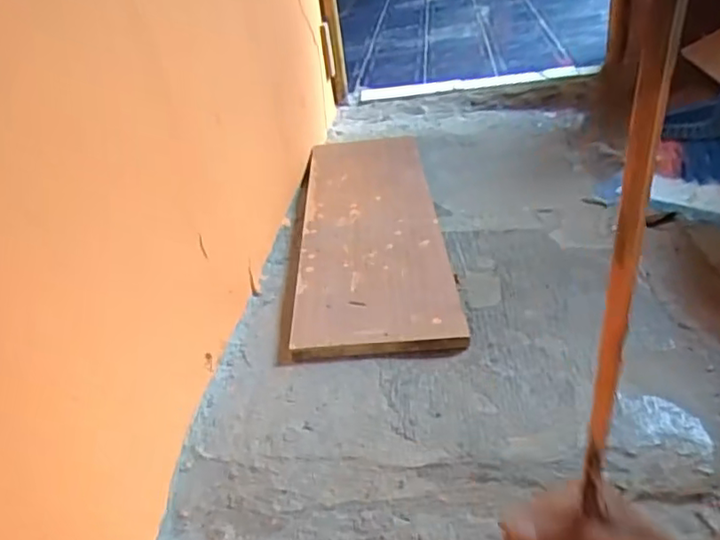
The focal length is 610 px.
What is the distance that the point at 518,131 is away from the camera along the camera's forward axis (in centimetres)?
158.3

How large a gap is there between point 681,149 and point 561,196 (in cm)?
31.6

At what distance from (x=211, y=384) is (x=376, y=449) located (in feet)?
0.787

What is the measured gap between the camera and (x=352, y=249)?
1.016 m

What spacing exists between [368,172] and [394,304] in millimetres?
471

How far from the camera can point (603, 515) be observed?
0.284 m

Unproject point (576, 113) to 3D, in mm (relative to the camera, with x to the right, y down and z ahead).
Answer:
(574, -417, 1651)

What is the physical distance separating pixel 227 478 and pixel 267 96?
960mm

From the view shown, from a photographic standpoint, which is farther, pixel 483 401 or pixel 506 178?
pixel 506 178

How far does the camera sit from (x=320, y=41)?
1.508 m

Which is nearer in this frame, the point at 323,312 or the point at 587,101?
the point at 323,312

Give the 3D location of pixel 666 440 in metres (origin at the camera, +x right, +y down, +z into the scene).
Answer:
(0.333, 0.186, 0.683)

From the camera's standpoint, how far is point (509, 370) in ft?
2.556

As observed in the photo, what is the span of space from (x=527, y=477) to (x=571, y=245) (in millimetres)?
501

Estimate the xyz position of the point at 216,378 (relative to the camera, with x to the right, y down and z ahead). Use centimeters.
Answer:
(-19.1, 14.5, 79.4)

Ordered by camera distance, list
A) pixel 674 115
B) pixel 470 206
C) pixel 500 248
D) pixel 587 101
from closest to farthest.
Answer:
1. pixel 500 248
2. pixel 470 206
3. pixel 674 115
4. pixel 587 101

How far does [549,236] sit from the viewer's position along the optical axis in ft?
3.529

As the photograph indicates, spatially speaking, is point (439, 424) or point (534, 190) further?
point (534, 190)

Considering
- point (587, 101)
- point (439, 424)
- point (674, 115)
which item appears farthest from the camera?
point (587, 101)

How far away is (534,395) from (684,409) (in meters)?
0.162

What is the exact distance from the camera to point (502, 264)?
99.8cm

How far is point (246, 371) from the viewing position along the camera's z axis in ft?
2.652

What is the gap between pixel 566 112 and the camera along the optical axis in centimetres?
166.1
